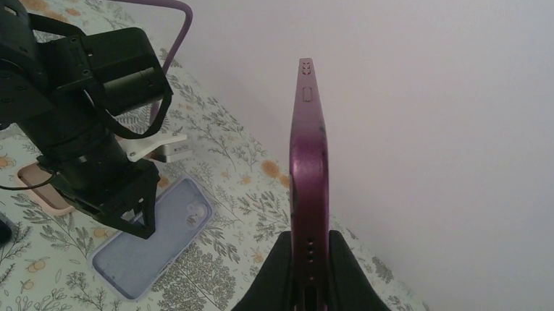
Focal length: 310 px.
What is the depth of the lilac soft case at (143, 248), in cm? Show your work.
Actual span ~ 17.2 cm
Opposite edges: (107, 284), (202, 190)
Span in the image = sqrt((202 - 107)**2 + (284 - 190)**2) = 134 px
Depth = focal length * actual span / span in the image = 310 * 17.2 / 134 = 39.8 cm
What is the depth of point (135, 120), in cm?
49.8
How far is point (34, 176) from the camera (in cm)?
36.4
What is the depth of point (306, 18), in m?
0.495
